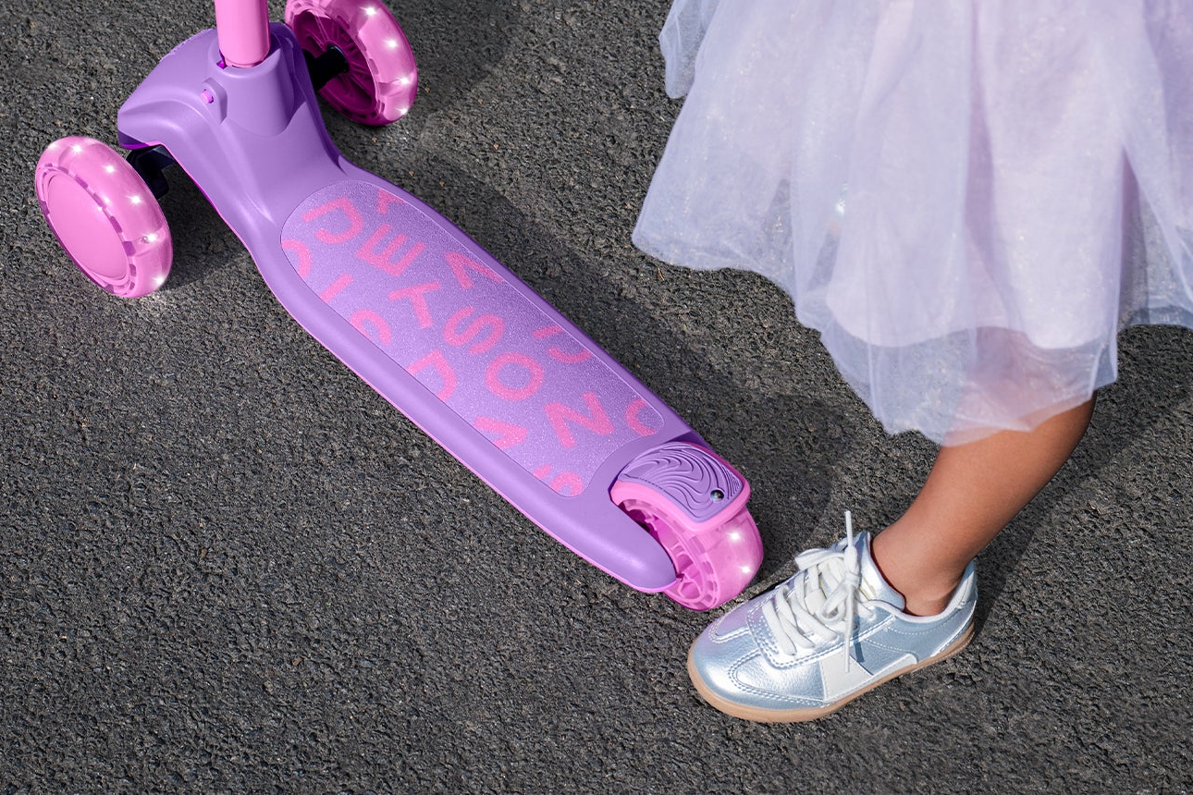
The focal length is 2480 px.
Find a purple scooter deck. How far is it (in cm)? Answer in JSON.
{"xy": [425, 312], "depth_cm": 162.4}
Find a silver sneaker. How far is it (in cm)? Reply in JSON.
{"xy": [823, 639], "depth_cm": 150.2}
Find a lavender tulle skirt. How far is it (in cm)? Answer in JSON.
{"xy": [1001, 135], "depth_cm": 128.3}
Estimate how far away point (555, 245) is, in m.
1.74
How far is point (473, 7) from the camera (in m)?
1.87
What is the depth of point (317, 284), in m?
1.63
